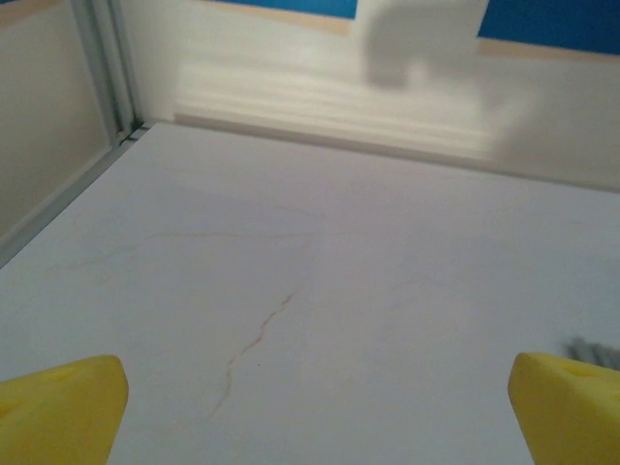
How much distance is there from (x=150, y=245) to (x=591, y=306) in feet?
1.127

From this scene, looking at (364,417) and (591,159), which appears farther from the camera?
(591,159)

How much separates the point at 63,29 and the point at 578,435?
486 mm

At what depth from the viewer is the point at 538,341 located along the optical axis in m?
0.261

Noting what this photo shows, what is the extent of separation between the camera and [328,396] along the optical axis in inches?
8.61

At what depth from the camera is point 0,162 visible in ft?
1.087

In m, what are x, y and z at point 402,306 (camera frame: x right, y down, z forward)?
(0.066, 0.054, 0.273)

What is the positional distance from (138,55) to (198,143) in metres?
0.136

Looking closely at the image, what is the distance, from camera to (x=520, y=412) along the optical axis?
9.2 cm

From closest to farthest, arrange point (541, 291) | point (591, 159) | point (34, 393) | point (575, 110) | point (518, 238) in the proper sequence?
point (34, 393) → point (541, 291) → point (518, 238) → point (575, 110) → point (591, 159)

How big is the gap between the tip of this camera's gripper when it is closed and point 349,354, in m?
0.155

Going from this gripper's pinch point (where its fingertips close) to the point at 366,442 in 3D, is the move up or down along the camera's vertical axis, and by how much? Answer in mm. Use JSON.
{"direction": "down", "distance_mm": 77}

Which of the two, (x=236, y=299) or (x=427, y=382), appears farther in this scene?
(x=236, y=299)

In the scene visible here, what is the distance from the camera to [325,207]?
35.3 centimetres

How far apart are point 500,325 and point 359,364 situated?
11.0cm

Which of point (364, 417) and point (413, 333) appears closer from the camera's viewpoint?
point (364, 417)

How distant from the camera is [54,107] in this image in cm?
37.9

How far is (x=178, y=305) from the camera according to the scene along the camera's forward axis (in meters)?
0.257

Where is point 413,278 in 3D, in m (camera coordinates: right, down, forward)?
(0.079, 0.036, 0.295)

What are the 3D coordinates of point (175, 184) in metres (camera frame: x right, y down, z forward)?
(-0.128, -0.045, 0.361)

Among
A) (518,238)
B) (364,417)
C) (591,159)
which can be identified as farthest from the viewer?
(591,159)

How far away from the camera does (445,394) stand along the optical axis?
0.225m

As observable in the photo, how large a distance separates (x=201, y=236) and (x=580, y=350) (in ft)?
0.944

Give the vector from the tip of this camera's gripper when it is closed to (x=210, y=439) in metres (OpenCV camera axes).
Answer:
(-0.053, 0.073, 0.102)

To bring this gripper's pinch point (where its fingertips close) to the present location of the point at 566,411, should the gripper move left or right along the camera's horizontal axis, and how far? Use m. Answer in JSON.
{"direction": "right", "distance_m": 0.050}

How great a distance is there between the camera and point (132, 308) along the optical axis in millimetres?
252

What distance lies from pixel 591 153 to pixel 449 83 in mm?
190
